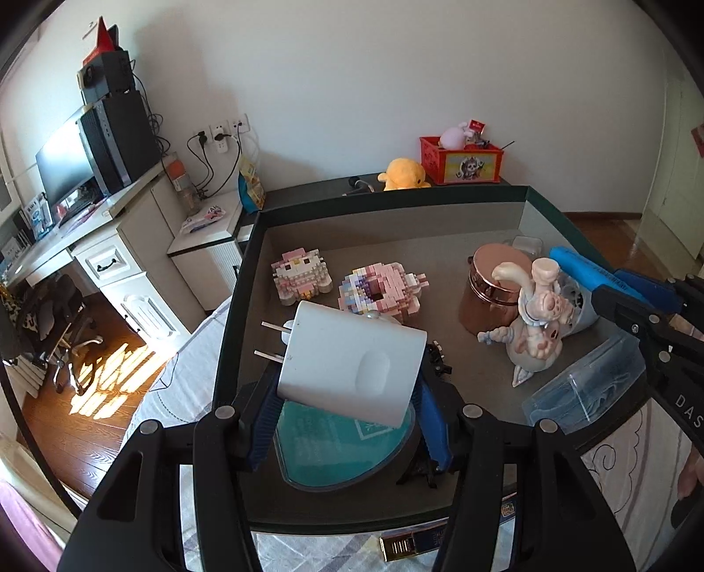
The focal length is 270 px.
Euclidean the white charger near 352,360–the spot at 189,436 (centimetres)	6.4
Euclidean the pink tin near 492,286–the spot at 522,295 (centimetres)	2.0
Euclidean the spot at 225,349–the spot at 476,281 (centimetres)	15.2
